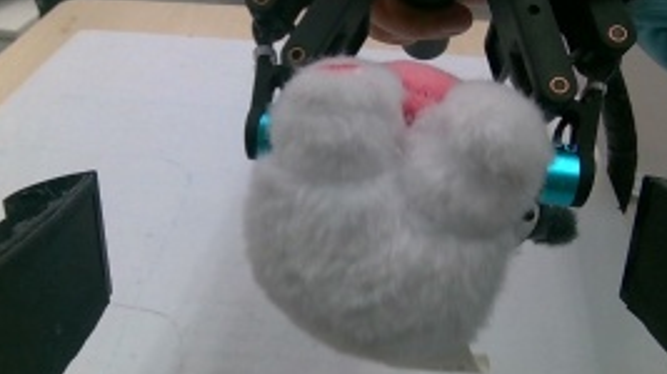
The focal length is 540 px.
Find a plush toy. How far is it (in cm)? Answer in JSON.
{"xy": [400, 173], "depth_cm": 8.7}
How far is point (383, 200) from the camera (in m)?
0.085
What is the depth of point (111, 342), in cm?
29.8
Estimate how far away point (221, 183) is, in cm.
39.7
